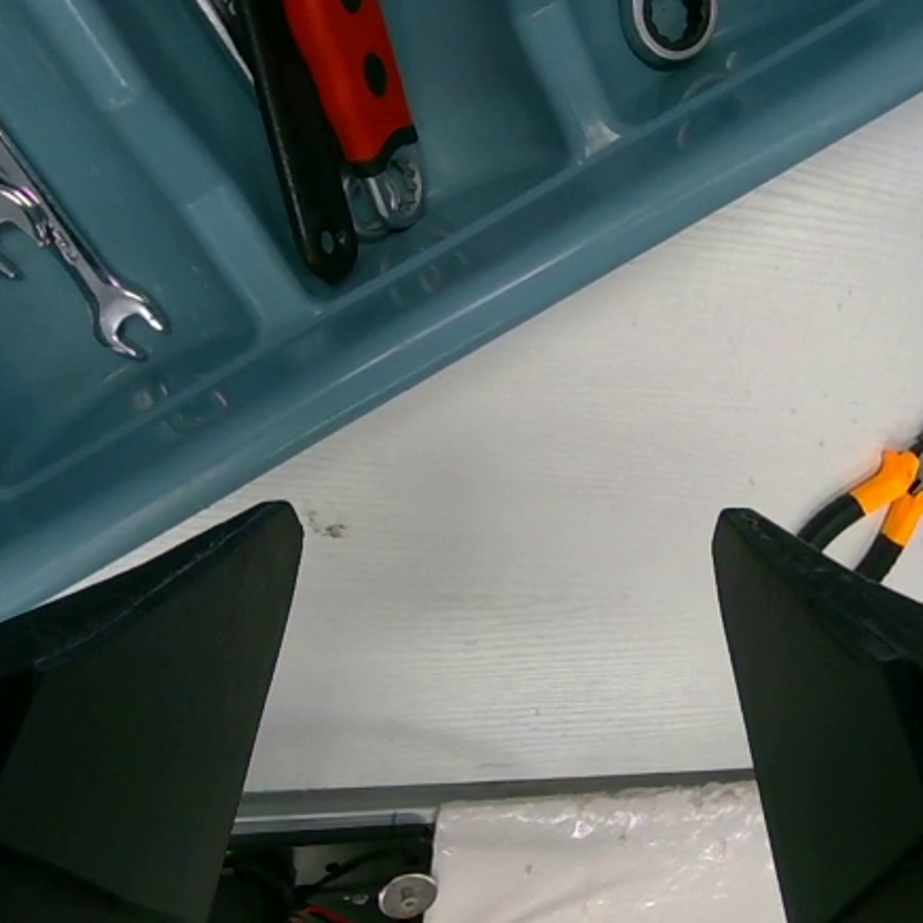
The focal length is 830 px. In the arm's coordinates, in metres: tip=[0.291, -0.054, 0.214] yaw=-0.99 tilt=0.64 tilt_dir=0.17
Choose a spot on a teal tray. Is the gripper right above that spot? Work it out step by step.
Teal tray: pixel (504, 267)
Where the gripper would land: (418, 384)
Gap right in the picture ≈ 0.028 m
Gap up in the picture ≈ 0.033 m
Picture right, in the arm's axes = (cos(yaw), sin(yaw)) = (cos(-0.99), sin(-0.99)) = (0.549, -0.836)
Picture up, in the arm's axes = (-sin(yaw), cos(yaw)) = (0.836, 0.549)
Move = gap right · picture right + gap up · picture up = 0.028 · (0.549, -0.836) + 0.033 · (0.836, 0.549) = (0.043, -0.005) m
New position = tip + move = (0.291, -0.054) + (0.043, -0.005) = (0.334, -0.059) m
Length of the move = √(0.043² + (-0.005)²) = 0.043 m
Lined up (within 0.02 m)? 0.043 ≥ 0.02, so no
